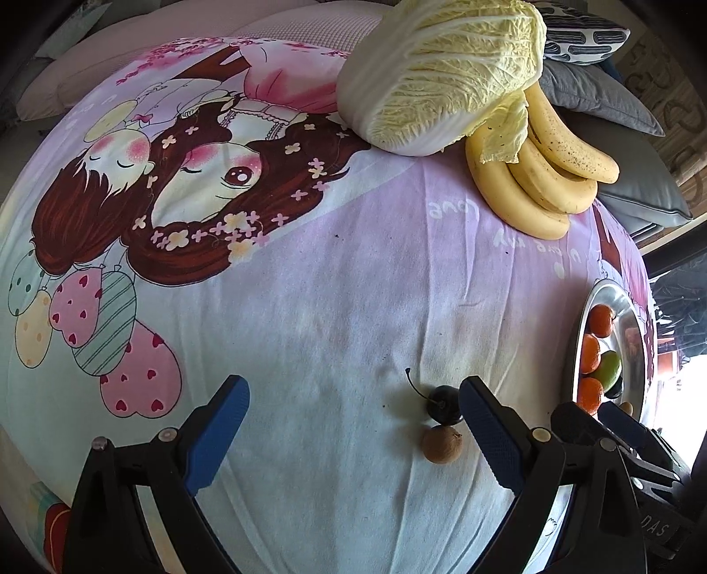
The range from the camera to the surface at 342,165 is 0.191 m.
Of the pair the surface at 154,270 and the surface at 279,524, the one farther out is the surface at 154,270.
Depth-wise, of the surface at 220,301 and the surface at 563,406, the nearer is the surface at 563,406.
